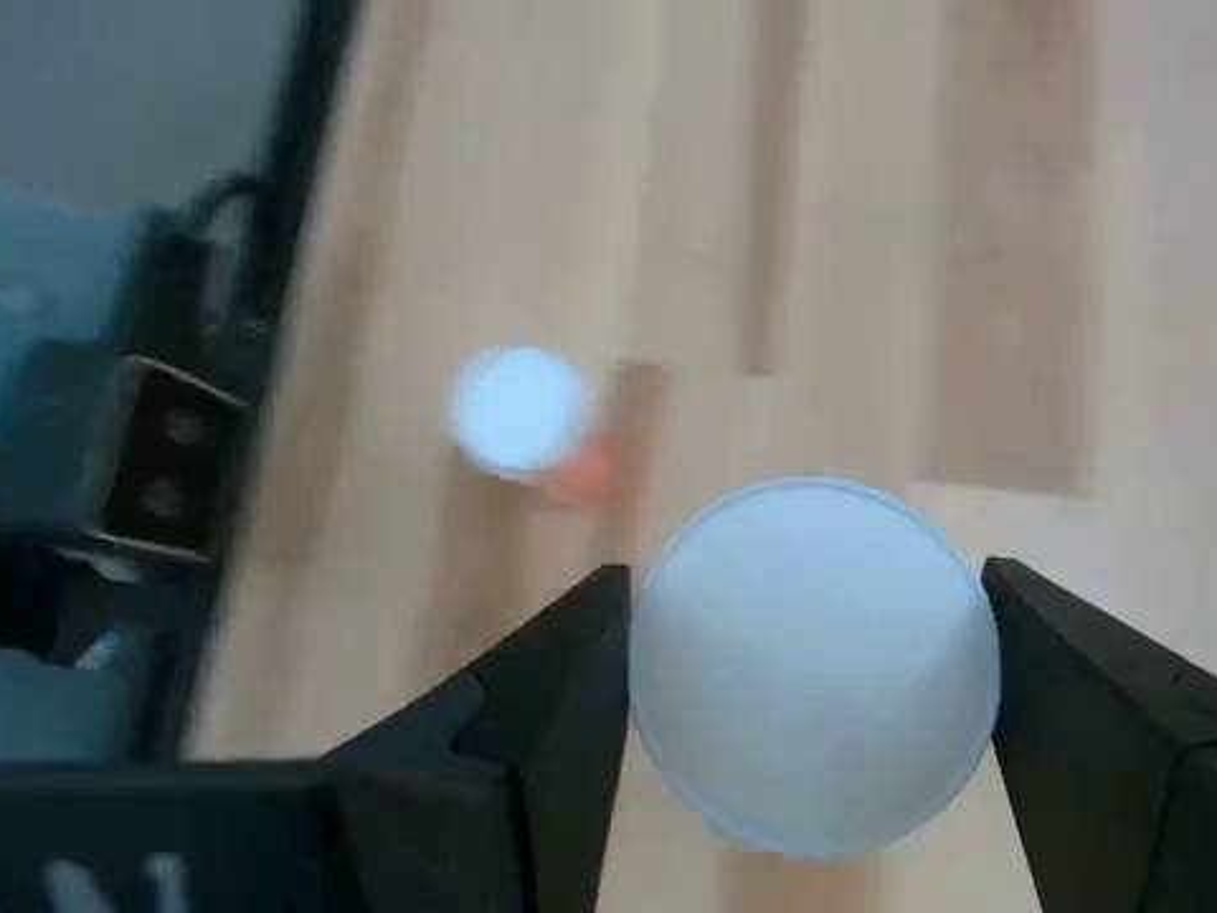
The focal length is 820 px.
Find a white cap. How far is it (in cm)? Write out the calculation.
Position in the image: (518, 409)
Endpoints: (452, 413), (589, 413)
Size in the image = 589 - 452 = 137 px
Physical size ≈ 2.8 cm
Depth = focal length · physical size / size in the image = 820 · 2.8 / 137 = 16.8 cm
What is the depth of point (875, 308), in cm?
23.6
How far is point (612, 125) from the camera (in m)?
0.252
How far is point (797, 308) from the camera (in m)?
0.237
